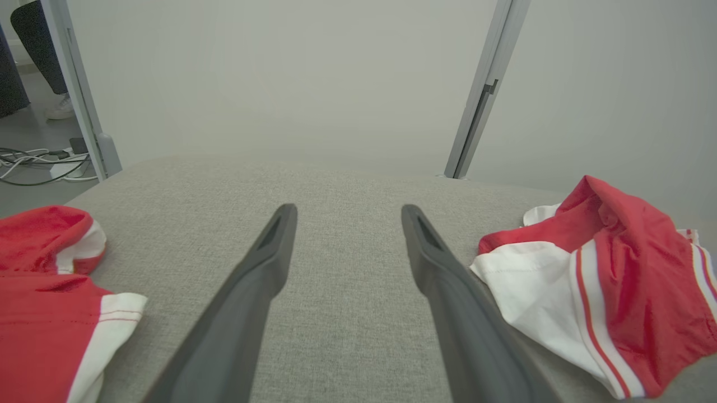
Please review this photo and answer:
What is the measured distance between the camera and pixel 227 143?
75.3 centimetres

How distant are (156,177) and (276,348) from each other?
31.9cm

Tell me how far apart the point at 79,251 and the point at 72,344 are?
10.0cm

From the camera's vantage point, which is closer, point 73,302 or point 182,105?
point 73,302

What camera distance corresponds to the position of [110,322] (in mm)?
156

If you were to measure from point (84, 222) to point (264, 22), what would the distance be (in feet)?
1.852

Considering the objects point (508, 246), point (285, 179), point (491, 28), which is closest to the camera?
point (508, 246)

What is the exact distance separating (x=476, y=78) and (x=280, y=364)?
0.689 meters

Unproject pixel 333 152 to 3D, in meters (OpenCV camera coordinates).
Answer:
(-0.063, -0.118, 0.753)

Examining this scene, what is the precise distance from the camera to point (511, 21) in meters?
0.577

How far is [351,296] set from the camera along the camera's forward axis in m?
0.227

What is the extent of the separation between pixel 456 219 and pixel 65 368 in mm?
349

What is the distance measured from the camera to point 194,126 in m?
0.732

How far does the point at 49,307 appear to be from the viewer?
5.68 inches

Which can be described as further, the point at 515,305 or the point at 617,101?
the point at 617,101

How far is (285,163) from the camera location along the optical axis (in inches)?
17.79

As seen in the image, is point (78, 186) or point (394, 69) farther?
point (78, 186)

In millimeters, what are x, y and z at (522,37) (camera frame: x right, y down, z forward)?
(369, -350, 591)

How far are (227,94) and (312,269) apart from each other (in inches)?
24.10

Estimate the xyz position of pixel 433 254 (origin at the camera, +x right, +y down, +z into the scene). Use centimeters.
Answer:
(2.2, 1.7, 7.8)

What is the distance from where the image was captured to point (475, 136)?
71.6 cm

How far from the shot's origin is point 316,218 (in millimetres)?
312

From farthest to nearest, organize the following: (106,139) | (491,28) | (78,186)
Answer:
1. (78,186)
2. (106,139)
3. (491,28)
